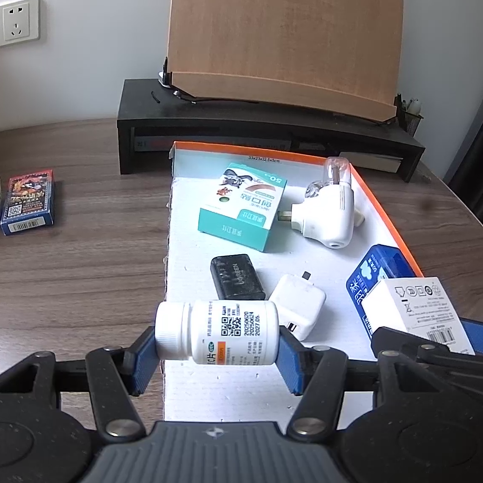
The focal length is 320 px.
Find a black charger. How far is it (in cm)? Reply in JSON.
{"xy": [237, 276], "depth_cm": 25.3}
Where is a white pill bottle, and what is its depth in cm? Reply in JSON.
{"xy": [216, 331], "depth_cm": 13.3}
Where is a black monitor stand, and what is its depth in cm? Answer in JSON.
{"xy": [261, 129], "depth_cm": 37.2}
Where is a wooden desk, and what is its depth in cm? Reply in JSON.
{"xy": [20, 277], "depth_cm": 24.9}
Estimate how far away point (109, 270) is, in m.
0.27
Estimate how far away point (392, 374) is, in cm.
7.8
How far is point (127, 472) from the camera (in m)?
0.05
